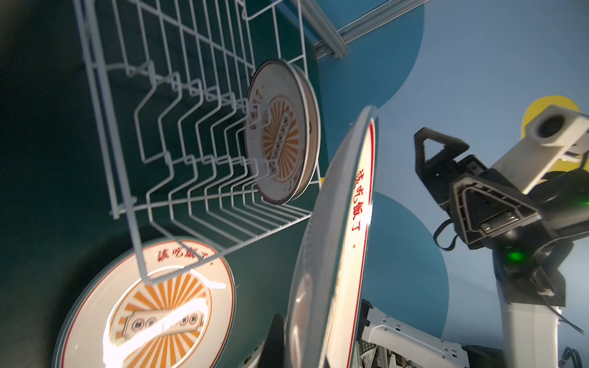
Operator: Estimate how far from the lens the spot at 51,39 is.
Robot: 7.6 in from the camera.
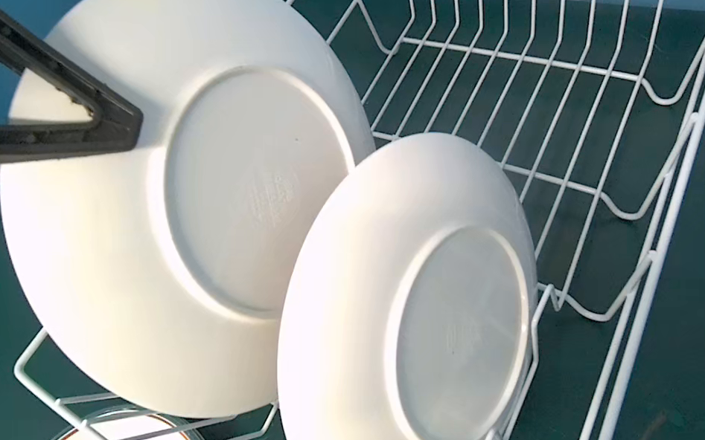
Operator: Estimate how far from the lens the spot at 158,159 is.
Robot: 8.0 in from the camera.
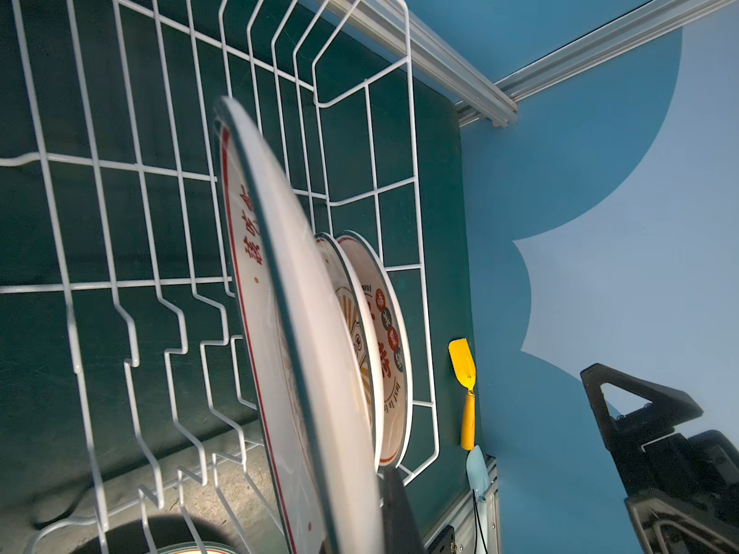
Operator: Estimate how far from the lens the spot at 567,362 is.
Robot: 23.0 in from the camera.
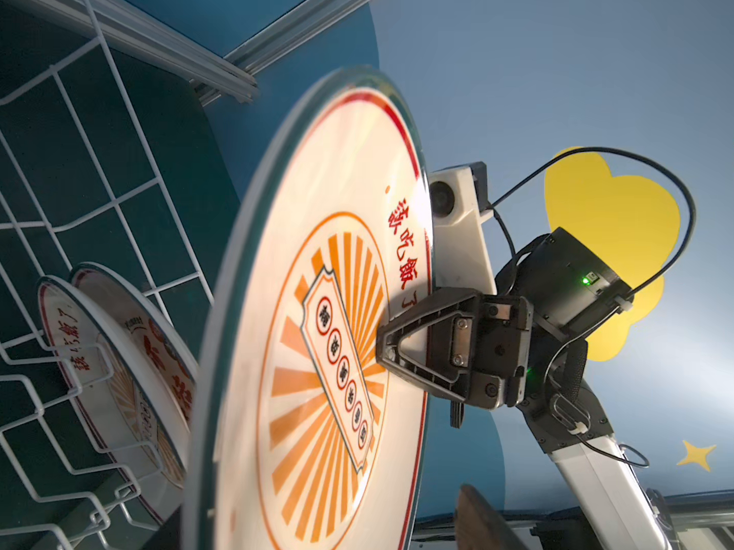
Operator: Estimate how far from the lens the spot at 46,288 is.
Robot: 7.8 in from the camera.
